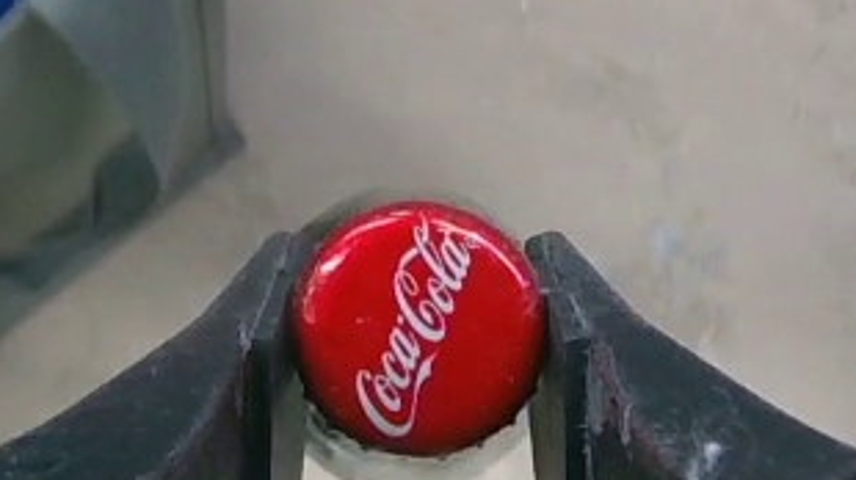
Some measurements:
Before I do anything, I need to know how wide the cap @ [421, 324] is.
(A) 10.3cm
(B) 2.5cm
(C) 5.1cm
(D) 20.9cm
B

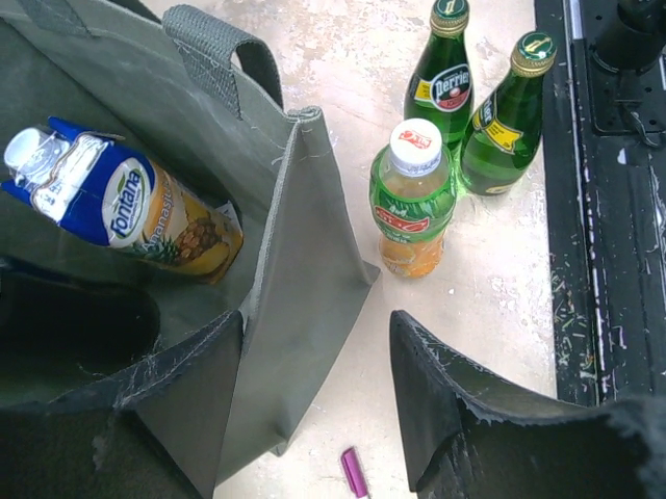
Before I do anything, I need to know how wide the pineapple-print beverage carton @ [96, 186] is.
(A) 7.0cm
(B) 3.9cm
A

